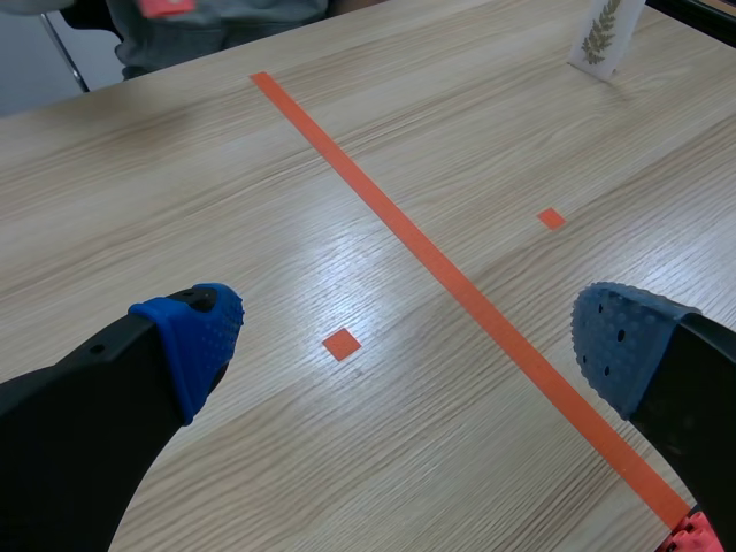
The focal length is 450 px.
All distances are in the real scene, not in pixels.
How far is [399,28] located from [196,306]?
56.1 centimetres

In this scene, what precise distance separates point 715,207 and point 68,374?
1.647 feet

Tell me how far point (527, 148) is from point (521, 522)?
332mm

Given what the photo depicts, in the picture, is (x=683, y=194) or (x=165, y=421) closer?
(x=165, y=421)

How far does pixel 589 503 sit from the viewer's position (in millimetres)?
270

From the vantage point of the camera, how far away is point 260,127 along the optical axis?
44.2 cm

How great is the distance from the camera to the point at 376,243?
1.216 ft

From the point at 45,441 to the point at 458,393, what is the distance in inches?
10.55

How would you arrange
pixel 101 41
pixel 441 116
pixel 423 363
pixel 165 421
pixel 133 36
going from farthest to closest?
pixel 101 41 → pixel 133 36 → pixel 441 116 → pixel 423 363 → pixel 165 421

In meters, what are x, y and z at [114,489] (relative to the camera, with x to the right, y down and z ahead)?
(-0.044, 0.035, 0.076)

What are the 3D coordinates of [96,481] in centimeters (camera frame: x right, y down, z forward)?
(-4.5, 3.2, 7.3)

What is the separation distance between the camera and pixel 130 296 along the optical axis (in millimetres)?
335

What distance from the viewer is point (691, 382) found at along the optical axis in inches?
3.17

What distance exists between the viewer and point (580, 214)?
1.303ft

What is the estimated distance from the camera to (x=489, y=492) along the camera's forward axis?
272 millimetres

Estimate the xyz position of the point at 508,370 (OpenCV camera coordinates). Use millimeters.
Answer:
(96, 60, 315)

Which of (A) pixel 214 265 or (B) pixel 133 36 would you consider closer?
(A) pixel 214 265

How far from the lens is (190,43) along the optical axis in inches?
22.64

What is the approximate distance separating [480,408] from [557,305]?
10.7cm

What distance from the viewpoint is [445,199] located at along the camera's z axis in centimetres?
39.9

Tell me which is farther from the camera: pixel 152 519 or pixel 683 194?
pixel 683 194

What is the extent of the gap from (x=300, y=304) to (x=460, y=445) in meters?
0.149

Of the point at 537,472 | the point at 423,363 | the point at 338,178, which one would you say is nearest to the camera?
the point at 537,472
